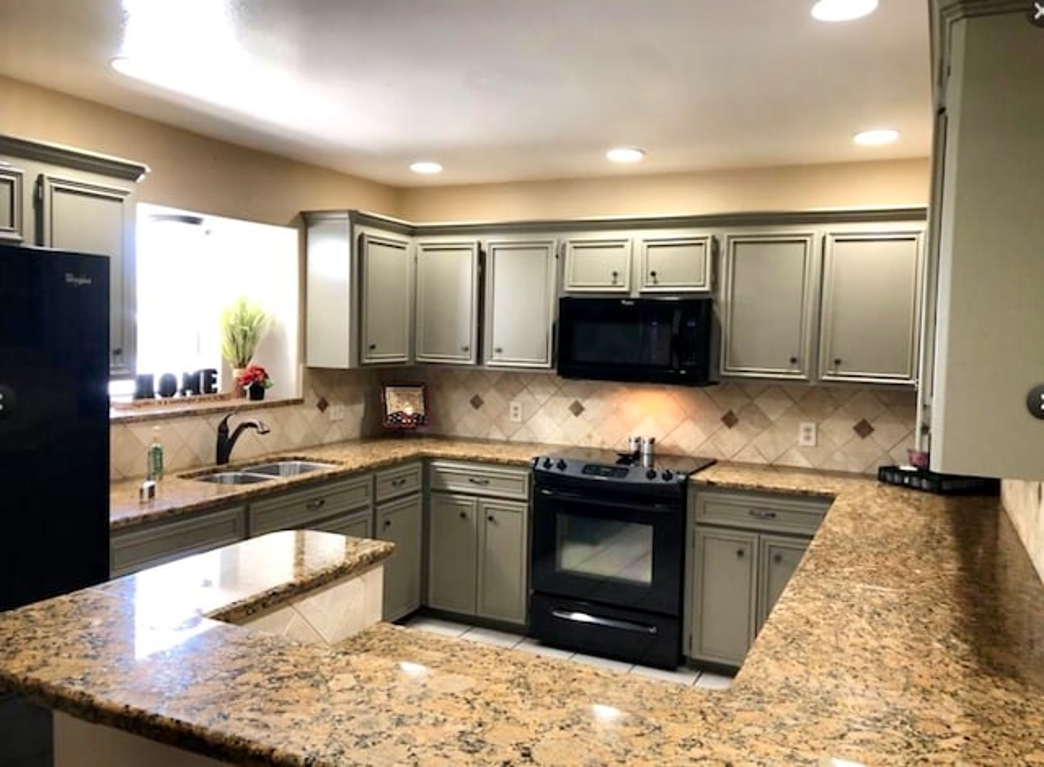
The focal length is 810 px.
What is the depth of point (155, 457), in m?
3.441
